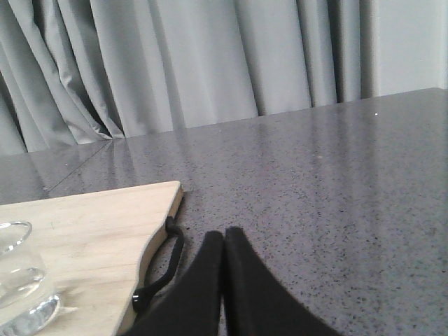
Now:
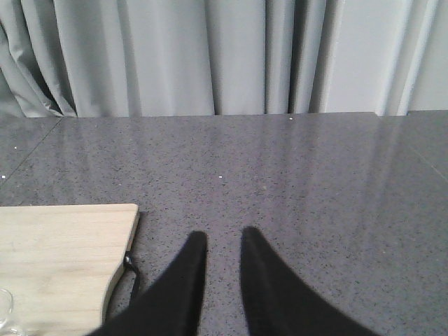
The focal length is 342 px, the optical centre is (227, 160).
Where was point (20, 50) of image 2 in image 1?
[69, 77]
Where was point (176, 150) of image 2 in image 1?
[220, 144]
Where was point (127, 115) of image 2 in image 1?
[172, 128]
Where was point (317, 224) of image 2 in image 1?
[390, 177]
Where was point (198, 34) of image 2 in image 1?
[231, 34]
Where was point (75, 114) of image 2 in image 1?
[123, 135]
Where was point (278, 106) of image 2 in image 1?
[325, 98]
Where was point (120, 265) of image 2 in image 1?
[161, 227]
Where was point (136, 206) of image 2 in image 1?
[178, 182]
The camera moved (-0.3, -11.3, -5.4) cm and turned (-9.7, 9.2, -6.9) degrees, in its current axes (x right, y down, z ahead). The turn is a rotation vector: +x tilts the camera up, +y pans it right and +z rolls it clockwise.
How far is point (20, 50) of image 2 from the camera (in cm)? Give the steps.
In image 1: (69, 77)
Lens distortion: small
Corrected for the turn = (69, 77) rotated by (9.7, -9.2, 6.9) degrees = (0, -25)
Shift in y = -25 - 50 = -75 px
Pixels from centre = -25 - 160 = -185 px
Depth = (focal length * move down - pixels from centre * move ahead) / shift = (342 * (-11.3) - (-185) * (-5.4)) / (-75) = (-3864.6 - 999) / (-75) = -4863.6 / (-75) = 64.8 cm
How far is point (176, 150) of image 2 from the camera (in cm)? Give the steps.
In image 1: (220, 144)
Lens distortion: small
Corrected for the turn = (220, 144) rotated by (9.7, -9.2, 6.9) degrees = (169, 80)
Shift in y = 80 - 150 = -70 px
Pixels from centre = 80 - 160 = -80 px
Depth = (focal length * move down - pixels from centre * move ahead) / shift = (342 * (-11.3) - (-80) * (-5.4)) / (-70) = (-3864.6 - 432) / (-70) = -4296.6 / (-70) = 61.4 cm
